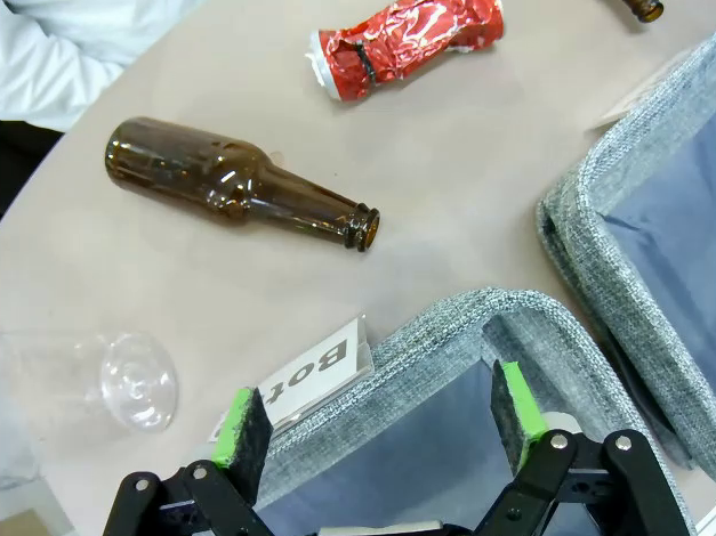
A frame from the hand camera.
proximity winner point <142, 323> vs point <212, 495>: Point <212, 495>.
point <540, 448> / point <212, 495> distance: 0.08m.
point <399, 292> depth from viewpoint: 0.25m.
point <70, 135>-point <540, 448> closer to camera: Point <540, 448>.
